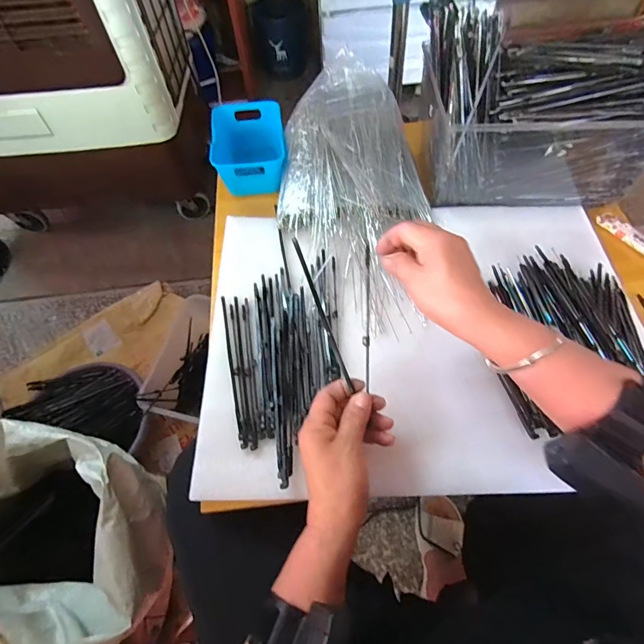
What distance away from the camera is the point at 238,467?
38.8 cm

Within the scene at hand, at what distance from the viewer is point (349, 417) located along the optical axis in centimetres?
35.1

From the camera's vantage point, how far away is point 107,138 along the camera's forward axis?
3.081 ft

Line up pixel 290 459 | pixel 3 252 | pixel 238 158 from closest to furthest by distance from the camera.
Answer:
pixel 290 459
pixel 238 158
pixel 3 252

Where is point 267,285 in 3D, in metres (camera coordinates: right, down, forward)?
(-0.069, -0.046, 0.496)

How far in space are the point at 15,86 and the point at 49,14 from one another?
185mm

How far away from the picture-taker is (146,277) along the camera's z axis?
1.154m

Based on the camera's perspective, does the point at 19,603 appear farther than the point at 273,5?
No

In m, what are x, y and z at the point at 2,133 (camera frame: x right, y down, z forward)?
(-0.751, -0.443, 0.913)

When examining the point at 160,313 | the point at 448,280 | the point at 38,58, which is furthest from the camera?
the point at 160,313

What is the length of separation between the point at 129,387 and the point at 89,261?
0.542m

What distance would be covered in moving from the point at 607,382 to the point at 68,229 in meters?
1.414

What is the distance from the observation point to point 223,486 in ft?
1.246

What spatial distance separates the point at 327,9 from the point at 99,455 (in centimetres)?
147.1

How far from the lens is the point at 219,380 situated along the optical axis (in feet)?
1.404

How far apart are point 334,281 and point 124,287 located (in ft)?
2.913

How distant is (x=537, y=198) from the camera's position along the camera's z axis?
21.69 inches

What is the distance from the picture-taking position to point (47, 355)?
3.259 ft

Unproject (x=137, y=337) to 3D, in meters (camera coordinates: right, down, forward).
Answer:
(-0.500, 0.041, 1.054)

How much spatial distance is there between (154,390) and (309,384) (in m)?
0.540

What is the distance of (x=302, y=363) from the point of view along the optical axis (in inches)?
17.18

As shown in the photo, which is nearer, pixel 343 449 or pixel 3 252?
pixel 343 449

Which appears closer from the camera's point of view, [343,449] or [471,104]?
[343,449]
